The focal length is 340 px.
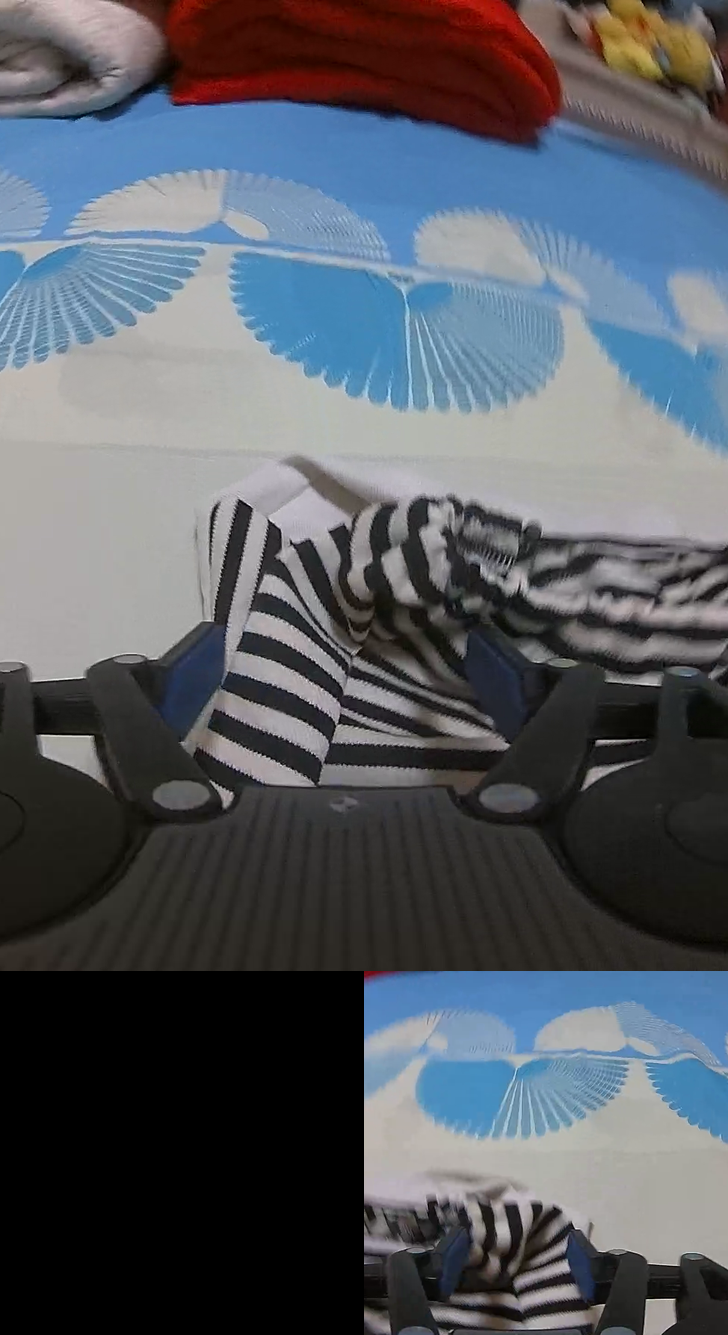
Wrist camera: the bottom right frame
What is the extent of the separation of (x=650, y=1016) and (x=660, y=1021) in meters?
0.021

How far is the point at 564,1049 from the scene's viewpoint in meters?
0.450

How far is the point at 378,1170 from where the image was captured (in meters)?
0.305

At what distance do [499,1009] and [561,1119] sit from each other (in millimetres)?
304

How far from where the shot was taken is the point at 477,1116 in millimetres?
364

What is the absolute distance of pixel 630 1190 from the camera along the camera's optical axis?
0.292 meters

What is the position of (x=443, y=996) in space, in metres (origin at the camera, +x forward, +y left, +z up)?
(0.619, 0.201, 0.316)

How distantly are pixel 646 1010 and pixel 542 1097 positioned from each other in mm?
292

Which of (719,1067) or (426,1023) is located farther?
(426,1023)

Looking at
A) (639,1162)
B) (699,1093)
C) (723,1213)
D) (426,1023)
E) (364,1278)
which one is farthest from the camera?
(426,1023)

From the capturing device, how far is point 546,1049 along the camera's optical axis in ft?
1.484

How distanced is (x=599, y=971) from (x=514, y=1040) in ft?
1.137

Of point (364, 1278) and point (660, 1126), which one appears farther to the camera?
point (660, 1126)

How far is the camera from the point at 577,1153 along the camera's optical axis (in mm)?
323

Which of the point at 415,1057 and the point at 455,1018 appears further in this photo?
the point at 455,1018

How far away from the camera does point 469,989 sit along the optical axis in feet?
2.078

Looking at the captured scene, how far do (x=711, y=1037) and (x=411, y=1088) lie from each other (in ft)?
1.469

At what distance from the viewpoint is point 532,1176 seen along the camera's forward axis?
30.6 cm

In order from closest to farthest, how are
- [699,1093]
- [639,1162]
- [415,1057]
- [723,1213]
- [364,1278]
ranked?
1. [364,1278]
2. [723,1213]
3. [639,1162]
4. [699,1093]
5. [415,1057]

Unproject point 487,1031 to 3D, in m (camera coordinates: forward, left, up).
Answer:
(0.499, 0.087, 0.186)

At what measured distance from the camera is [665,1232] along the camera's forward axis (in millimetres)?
263

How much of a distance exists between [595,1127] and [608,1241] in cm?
12.9

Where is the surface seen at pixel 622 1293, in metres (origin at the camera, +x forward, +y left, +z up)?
(0.075, -0.018, -0.033)
